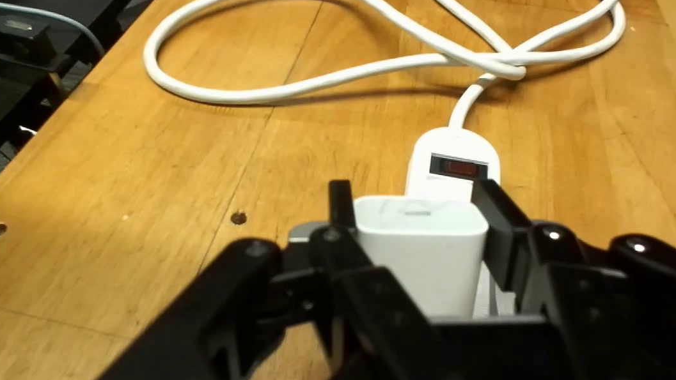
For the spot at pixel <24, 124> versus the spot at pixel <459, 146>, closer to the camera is the spot at pixel <459, 146>.
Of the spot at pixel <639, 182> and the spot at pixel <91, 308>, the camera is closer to the spot at pixel <91, 308>.
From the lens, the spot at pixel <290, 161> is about 307 mm away.
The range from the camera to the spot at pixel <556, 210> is 289 mm.
